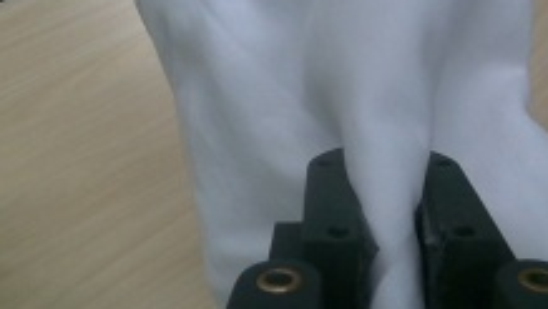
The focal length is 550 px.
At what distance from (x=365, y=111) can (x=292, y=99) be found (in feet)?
0.13

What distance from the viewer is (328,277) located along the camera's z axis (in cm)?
7.8

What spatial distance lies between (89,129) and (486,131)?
251 millimetres

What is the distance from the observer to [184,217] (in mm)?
288

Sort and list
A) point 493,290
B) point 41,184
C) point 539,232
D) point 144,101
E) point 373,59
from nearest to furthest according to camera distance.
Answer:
point 493,290
point 373,59
point 539,232
point 41,184
point 144,101

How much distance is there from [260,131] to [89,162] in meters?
0.21

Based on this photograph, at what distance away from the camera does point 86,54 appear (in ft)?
1.20

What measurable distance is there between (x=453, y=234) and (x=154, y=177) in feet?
0.81

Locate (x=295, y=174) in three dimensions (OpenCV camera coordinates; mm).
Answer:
(5, 5, 129)

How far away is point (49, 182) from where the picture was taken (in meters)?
0.31

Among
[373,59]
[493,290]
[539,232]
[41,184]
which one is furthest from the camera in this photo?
[41,184]

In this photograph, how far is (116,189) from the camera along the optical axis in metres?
0.30

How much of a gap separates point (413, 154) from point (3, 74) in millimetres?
334

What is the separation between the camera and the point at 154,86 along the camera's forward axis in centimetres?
34.3

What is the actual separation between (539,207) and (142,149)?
231mm

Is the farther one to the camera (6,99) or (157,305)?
(6,99)

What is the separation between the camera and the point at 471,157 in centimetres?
13.2

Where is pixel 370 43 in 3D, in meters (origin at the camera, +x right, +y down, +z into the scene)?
(0.017, -0.020, 0.096)

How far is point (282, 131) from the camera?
0.13 meters

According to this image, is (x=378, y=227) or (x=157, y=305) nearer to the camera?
(x=378, y=227)

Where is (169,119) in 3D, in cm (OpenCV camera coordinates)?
(-6.0, -2.1, 32.7)

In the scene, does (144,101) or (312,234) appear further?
(144,101)

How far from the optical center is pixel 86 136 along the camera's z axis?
1.064 feet
